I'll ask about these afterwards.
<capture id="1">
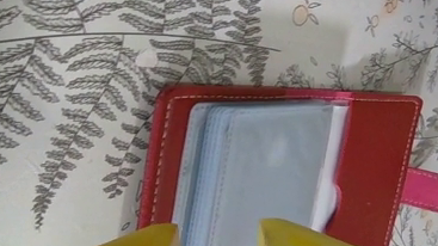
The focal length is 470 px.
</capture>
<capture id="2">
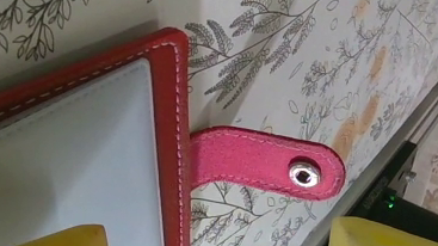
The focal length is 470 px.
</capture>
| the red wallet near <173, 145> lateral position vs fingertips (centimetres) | left 1.2 |
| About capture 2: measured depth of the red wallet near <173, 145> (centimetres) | 12.5 |
